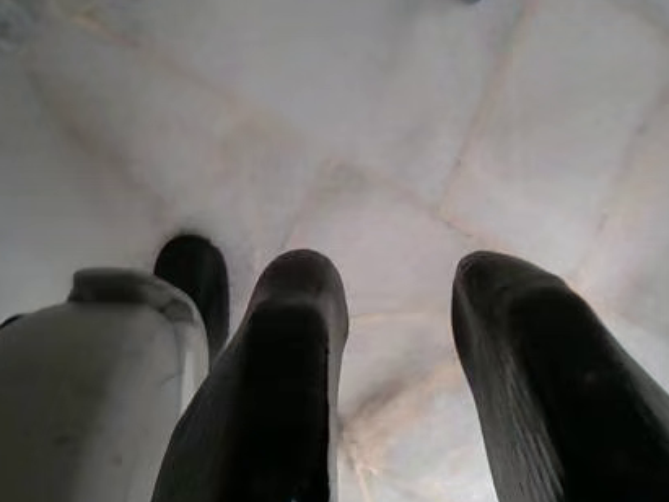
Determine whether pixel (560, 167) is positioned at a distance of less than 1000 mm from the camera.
Yes

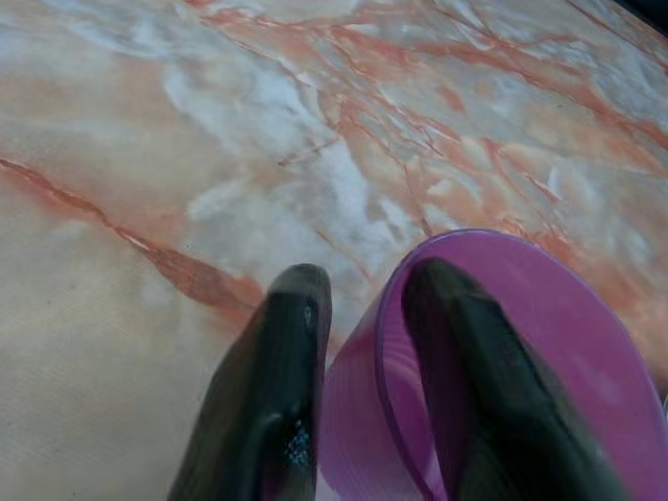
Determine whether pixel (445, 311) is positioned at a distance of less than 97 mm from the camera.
Yes

